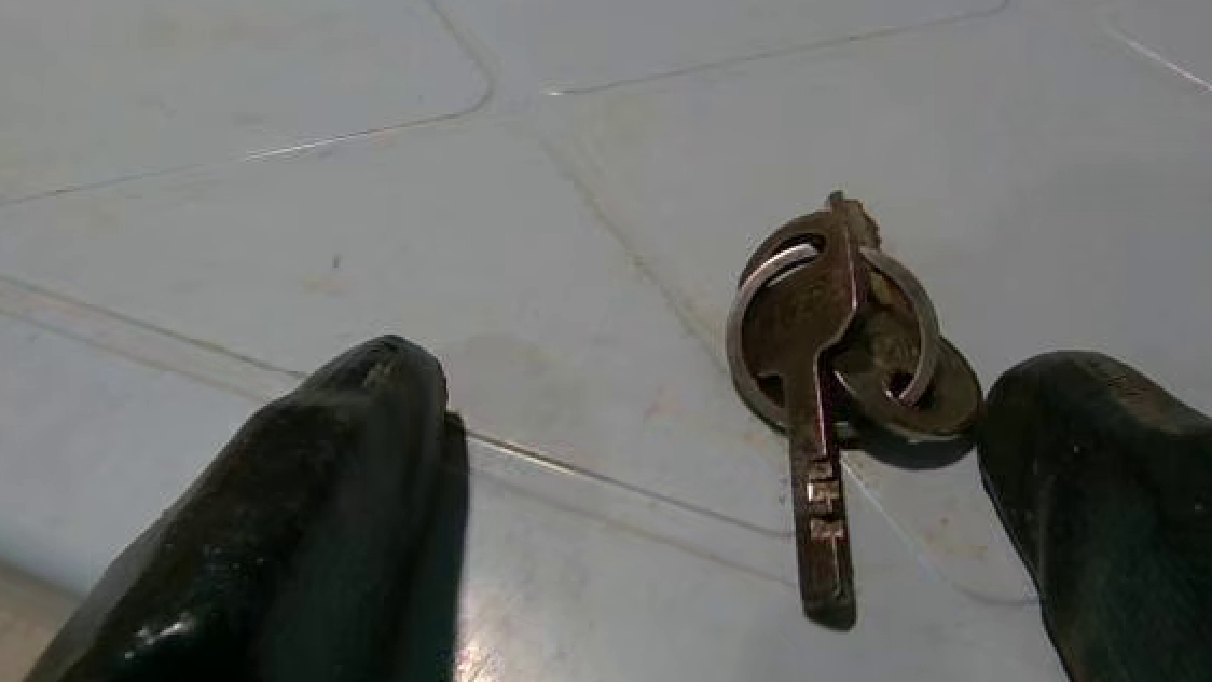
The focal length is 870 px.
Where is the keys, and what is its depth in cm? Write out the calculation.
Location: (837, 361)
Edge pixels: (776, 430), (972, 368)
Apparent span = √((972 - 776)² + (430 - 368)²) = 206 px
Physical span ≈ 2.7 cm
Depth = focal length · physical span / apparent span = 870 · 2.7 / 206 = 11.4 cm
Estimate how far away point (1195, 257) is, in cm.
12.8
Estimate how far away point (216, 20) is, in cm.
16.9
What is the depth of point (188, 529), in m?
0.064
